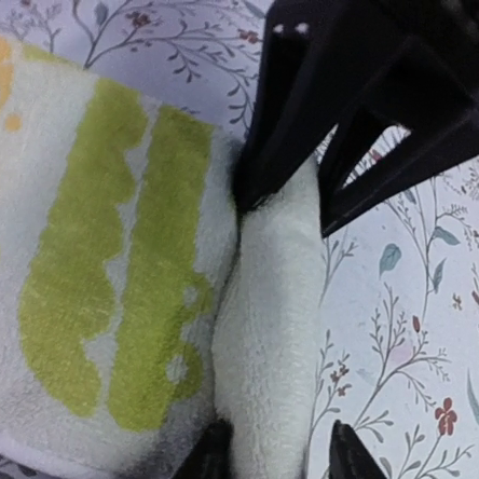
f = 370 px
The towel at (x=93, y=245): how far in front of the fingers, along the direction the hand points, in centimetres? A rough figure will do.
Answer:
approximately 2 cm
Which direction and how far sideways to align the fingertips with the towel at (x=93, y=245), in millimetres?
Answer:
51 mm left
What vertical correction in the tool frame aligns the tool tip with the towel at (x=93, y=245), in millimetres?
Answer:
49 mm up
